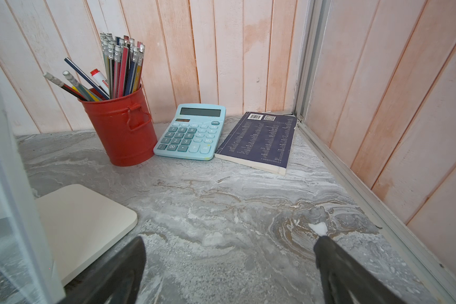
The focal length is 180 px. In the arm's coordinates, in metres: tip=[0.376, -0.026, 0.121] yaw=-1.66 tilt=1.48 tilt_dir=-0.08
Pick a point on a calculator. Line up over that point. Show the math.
Calculator: pixel (189, 139)
Going straight down, the gripper lands: below the picture
Gap right in the picture ~ -0.097 m
Gap up in the picture ~ 0.256 m
Picture right, in the arm's axes = (cos(yaw), sin(yaw)) = (cos(-1.66), sin(-1.66)) = (-0.089, -0.996)
Picture up, in the arm's axes = (-sin(yaw), cos(yaw)) = (0.996, -0.089)
Move = gap right * picture right + gap up * picture up = -0.097 * (-0.089, -0.996) + 0.256 * (0.996, -0.089) = (0.264, 0.074) m
Target = tip + move = (0.376, -0.026) + (0.264, 0.074) = (0.640, 0.048) m
Length of the move = sqrt(0.264**2 + 0.074**2) = 0.274 m
Lined up already (within 0.02 m)? 0.274 >= 0.02, so no
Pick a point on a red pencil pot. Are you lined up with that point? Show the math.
Red pencil pot: pixel (120, 118)
Going straight down, the gripper lands: below the picture
Gap right in the picture ~ -0.186 m
Gap up in the picture ~ 0.209 m
Picture right, in the arm's axes = (cos(yaw), sin(yaw)) = (cos(-1.66), sin(-1.66)) = (-0.089, -0.996)
Picture up, in the arm's axes = (-sin(yaw), cos(yaw)) = (0.996, -0.089)
Move = gap right * picture right + gap up * picture up = -0.186 * (-0.089, -0.996) + 0.209 * (0.996, -0.089) = (0.225, 0.167) m
Target = tip + move = (0.376, -0.026) + (0.225, 0.167) = (0.601, 0.141) m
Length of the move = sqrt(0.225**2 + 0.167**2) = 0.280 m
Lined up (within 0.02 m)? 0.280 >= 0.02, so no
